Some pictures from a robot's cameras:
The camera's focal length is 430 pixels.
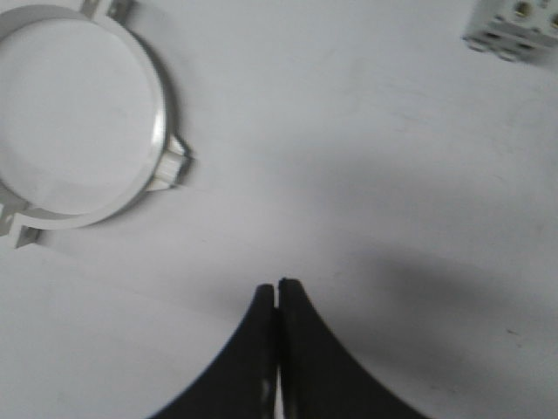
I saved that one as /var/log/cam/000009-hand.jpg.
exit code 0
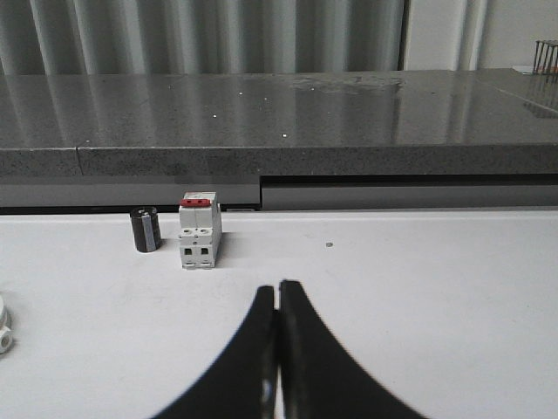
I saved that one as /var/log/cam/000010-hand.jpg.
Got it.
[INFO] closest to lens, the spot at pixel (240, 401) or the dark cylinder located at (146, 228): The spot at pixel (240, 401)
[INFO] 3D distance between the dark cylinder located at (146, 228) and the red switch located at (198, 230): 7.1 cm
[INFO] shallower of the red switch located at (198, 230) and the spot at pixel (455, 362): The spot at pixel (455, 362)
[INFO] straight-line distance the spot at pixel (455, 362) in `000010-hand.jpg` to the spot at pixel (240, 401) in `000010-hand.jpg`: 32.6 cm
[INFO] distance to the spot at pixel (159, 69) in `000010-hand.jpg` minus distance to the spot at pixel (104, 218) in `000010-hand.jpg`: 54.6 cm
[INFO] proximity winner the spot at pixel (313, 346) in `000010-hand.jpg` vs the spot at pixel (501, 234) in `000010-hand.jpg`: The spot at pixel (313, 346) in `000010-hand.jpg`
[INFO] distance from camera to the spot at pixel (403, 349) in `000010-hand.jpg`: 35.3 cm
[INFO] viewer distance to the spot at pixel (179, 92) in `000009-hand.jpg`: 24.3 cm
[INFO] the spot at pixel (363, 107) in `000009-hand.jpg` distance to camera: 24.2 cm
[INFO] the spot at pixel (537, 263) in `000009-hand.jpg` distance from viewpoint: 24.9 cm
